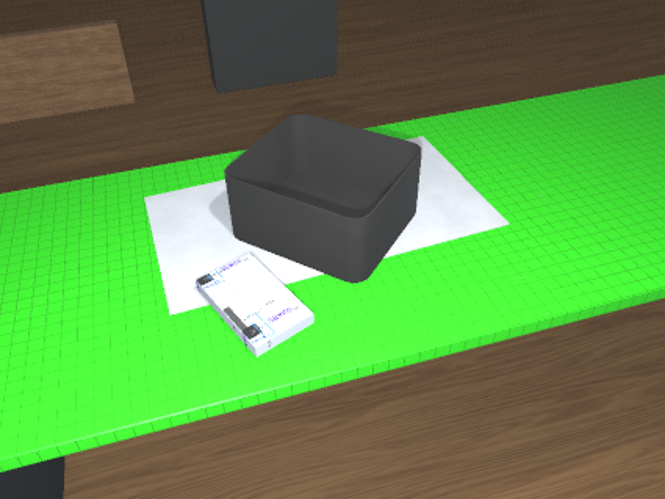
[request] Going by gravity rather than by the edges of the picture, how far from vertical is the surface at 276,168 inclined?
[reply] 0 deg
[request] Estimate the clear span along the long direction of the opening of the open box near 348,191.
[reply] 261 millimeters
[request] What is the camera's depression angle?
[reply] 42 deg
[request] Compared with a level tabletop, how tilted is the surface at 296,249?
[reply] 90 deg
